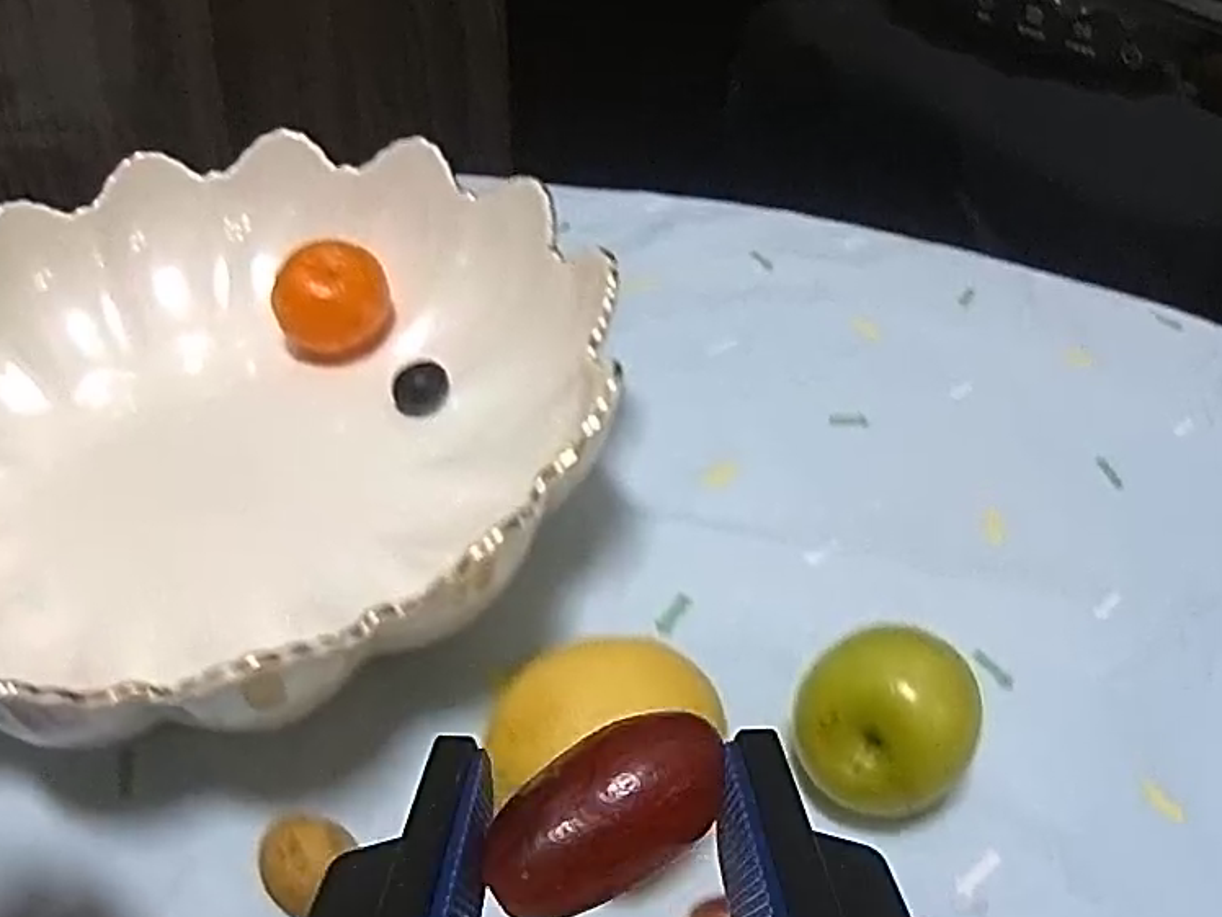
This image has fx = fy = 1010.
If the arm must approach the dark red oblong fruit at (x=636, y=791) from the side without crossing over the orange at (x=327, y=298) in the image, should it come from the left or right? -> right
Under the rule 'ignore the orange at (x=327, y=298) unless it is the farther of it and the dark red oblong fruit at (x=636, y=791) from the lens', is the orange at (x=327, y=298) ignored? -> no
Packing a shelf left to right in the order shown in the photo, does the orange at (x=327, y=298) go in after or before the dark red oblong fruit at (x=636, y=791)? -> before
